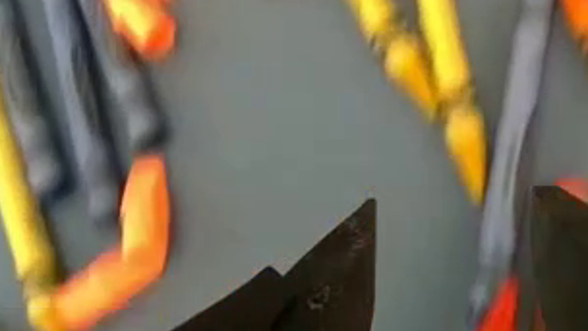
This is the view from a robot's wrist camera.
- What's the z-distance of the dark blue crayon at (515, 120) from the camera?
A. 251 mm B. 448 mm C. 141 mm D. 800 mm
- C
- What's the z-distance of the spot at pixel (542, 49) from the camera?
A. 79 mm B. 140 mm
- B
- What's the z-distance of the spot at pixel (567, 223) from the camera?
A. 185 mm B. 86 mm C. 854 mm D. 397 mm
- B
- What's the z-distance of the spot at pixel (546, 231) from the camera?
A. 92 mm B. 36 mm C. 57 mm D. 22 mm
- A
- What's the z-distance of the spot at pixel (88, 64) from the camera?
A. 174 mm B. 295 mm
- A
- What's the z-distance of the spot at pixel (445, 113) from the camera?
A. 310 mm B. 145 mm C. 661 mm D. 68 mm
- B
